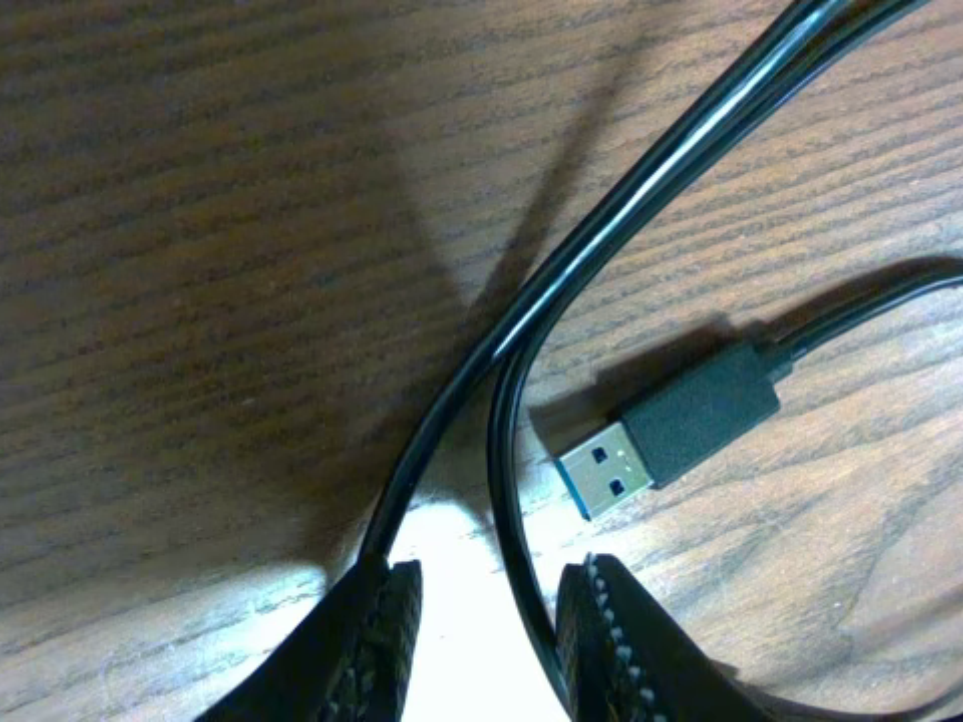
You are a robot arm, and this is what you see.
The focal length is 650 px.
Input: In the image from the wrist camera, what shift lines the gripper up on the black USB plug? Reply in plain English.
Output: You'd go 37 mm right and 16 mm up.
Input: How much more must the gripper move forward for its fingers to be level with the black USB plug? Reply in plain English.
Output: About 25 mm along the axis.
